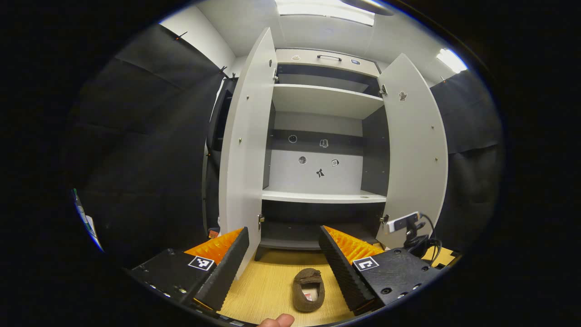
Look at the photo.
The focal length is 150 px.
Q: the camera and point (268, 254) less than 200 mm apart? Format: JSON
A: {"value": false}
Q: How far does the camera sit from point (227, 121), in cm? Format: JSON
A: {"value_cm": 21.4}
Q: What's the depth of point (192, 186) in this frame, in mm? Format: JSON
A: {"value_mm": 788}
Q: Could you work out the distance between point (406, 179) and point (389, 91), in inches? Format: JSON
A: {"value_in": 15.5}
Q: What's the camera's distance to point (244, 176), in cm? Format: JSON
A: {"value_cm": 29.7}
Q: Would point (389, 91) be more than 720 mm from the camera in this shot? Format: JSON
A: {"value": false}
